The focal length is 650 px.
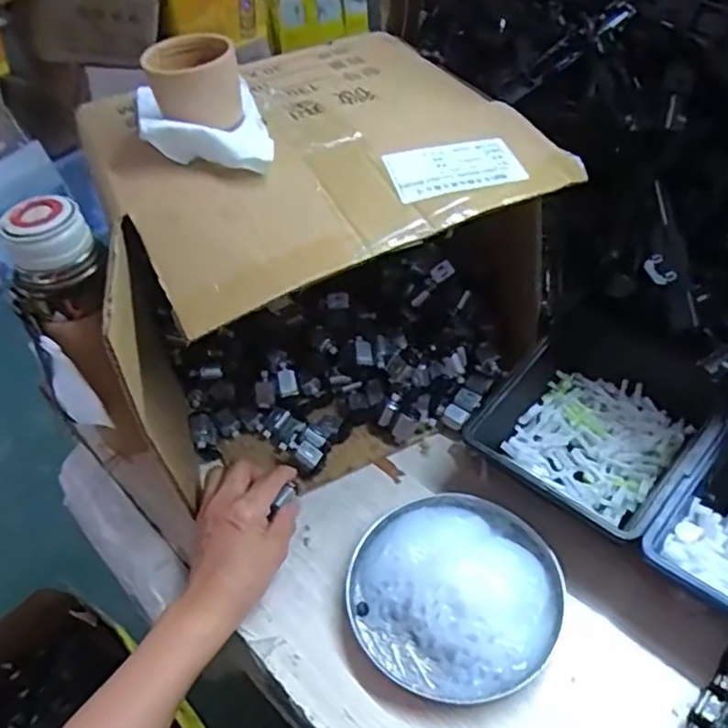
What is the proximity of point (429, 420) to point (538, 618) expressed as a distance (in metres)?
0.185

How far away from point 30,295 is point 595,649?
0.448 m

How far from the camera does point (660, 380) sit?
20.67 inches

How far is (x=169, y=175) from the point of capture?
44.0 cm

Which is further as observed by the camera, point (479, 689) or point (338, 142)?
point (338, 142)

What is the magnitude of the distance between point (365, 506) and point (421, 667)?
0.425 ft

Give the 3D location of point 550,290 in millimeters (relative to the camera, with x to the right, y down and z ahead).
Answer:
(153, -60, 530)

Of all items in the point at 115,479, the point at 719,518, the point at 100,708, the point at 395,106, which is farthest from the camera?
the point at 115,479

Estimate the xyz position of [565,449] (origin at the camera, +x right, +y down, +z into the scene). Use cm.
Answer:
(16.3, 7.0, 52.5)

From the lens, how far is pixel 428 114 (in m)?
0.482

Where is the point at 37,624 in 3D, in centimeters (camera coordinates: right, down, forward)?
(-39.7, 31.7, 78.6)

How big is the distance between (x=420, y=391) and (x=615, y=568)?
0.204 m

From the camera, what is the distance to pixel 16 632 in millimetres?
772

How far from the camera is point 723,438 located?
17.77 inches

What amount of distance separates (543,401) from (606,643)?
7.67 inches

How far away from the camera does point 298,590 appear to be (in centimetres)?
47.3

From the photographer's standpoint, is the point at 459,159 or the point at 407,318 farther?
the point at 407,318

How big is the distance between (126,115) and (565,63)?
35.0 cm

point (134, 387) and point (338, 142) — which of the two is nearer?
point (134, 387)

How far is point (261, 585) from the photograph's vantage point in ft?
1.465

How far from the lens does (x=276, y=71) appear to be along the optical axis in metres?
0.557

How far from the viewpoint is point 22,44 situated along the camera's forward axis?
5.426ft

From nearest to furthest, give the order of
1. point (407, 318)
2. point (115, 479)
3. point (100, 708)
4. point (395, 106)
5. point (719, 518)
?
point (100, 708)
point (719, 518)
point (395, 106)
point (115, 479)
point (407, 318)
